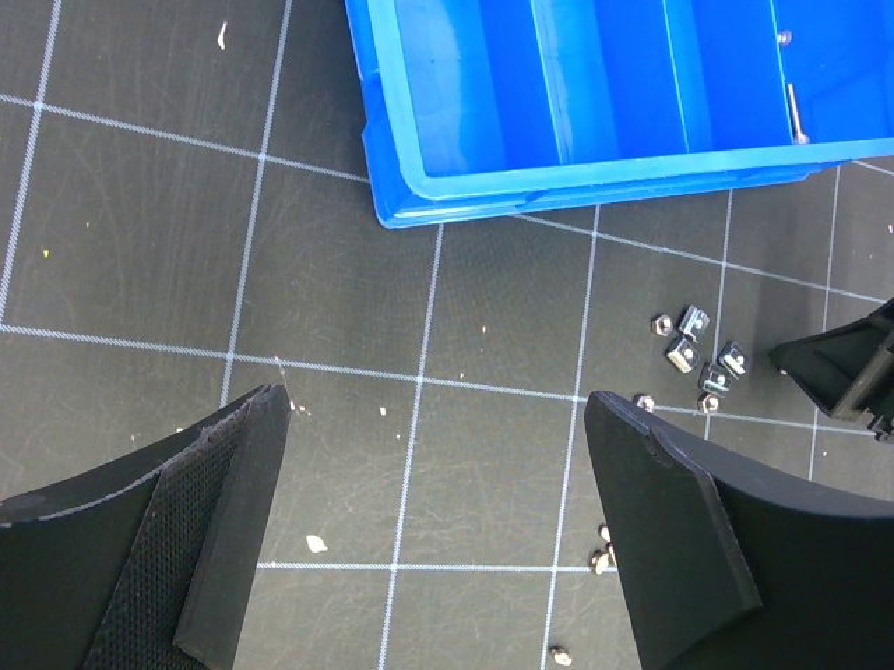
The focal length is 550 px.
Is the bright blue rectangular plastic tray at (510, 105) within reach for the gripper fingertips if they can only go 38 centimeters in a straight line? yes
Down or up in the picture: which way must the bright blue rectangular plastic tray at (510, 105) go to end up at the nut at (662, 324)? down
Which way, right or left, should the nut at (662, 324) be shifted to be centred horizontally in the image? left
